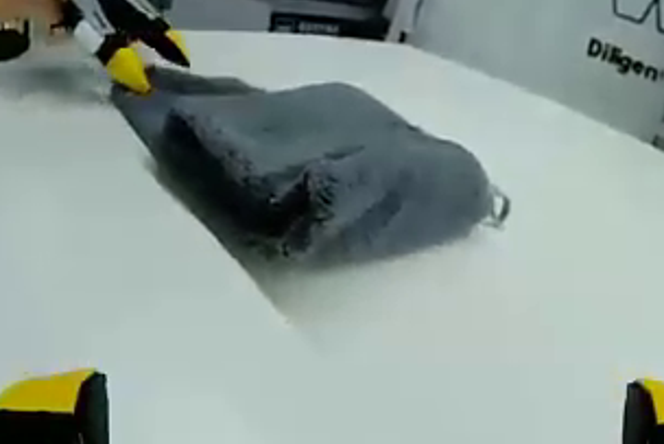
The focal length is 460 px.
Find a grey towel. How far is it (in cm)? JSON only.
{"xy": [317, 173], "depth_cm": 23.5}
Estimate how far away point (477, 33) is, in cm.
277.9
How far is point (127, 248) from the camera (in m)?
0.233
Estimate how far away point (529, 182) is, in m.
0.477
